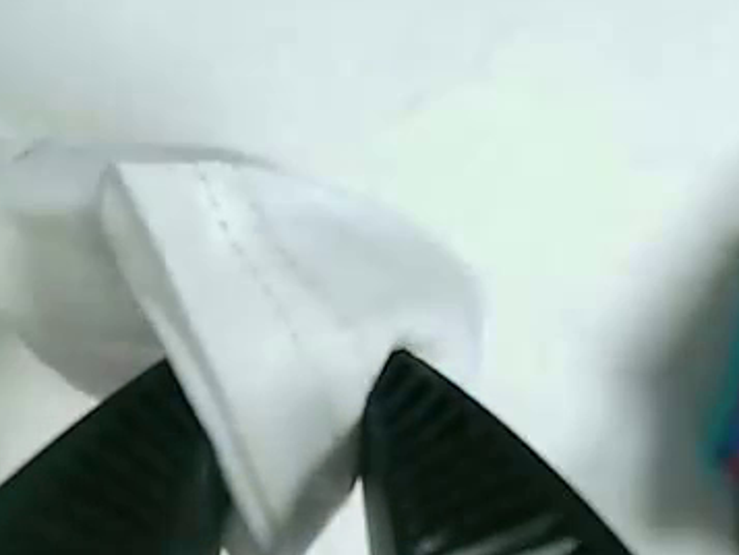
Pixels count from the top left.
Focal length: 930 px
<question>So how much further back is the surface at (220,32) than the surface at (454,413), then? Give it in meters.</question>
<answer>0.260 meters</answer>
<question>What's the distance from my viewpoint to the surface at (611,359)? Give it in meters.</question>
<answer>0.350 meters</answer>
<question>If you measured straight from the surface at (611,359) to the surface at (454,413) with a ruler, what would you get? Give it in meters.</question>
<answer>0.245 meters</answer>
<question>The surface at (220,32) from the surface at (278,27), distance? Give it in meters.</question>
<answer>0.024 meters</answer>
